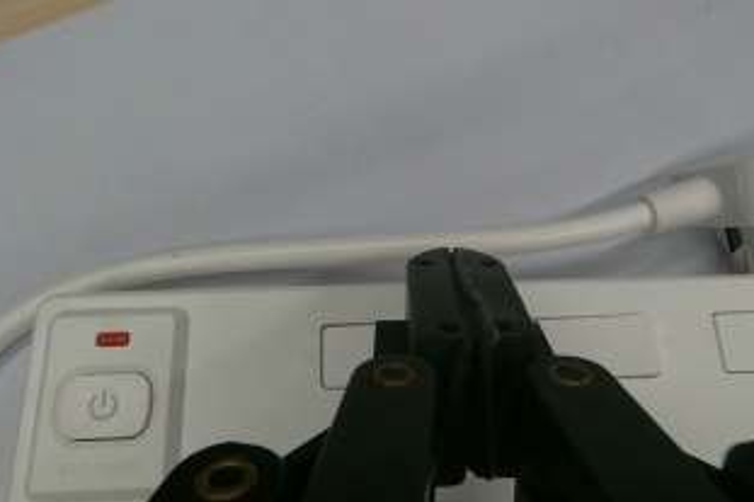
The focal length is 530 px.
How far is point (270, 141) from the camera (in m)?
0.155
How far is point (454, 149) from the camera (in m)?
0.157
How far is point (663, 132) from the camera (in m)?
0.161
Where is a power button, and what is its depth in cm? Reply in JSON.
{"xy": [105, 398], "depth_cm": 10.6}
